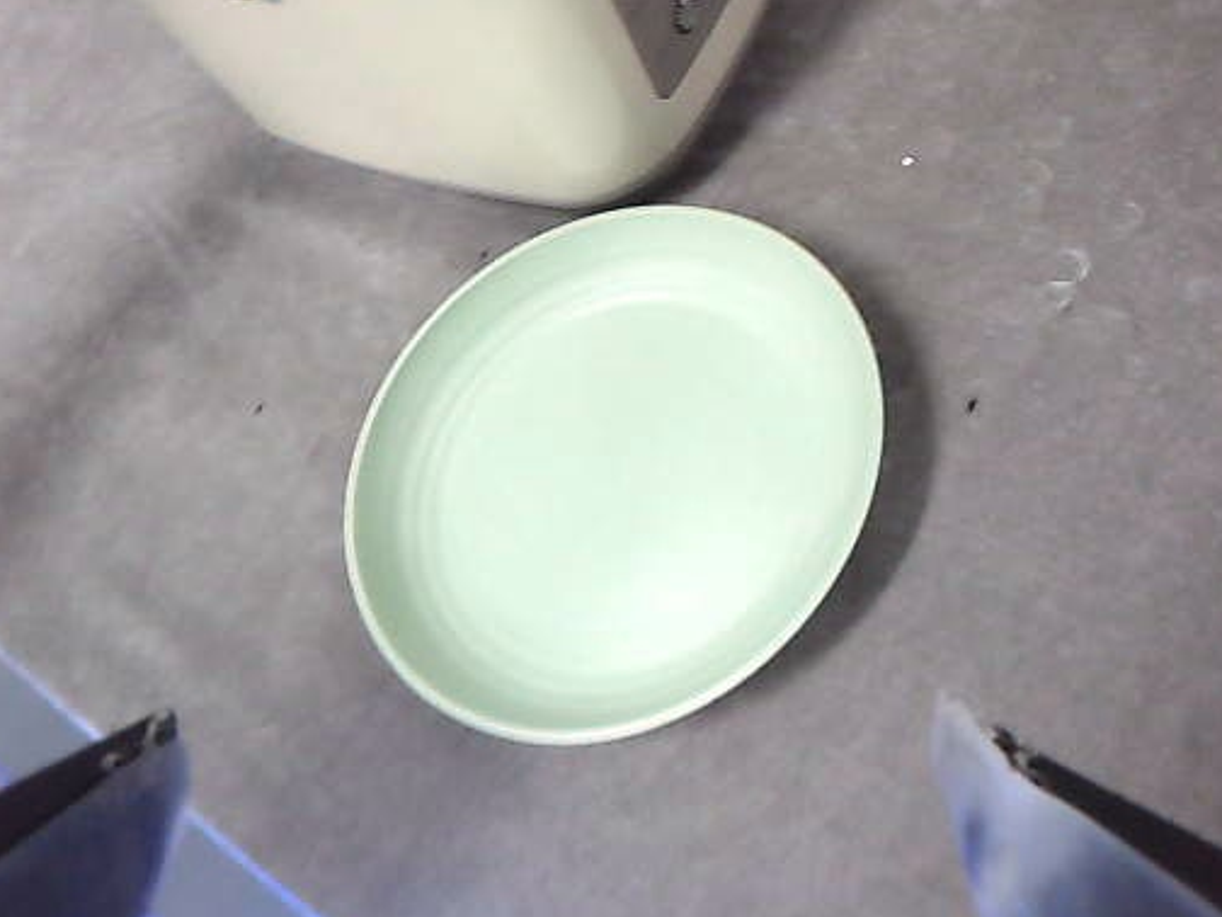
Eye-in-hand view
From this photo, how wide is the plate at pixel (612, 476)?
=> Approximately 0.196 m
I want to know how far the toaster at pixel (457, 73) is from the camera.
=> Approximately 0.369 m
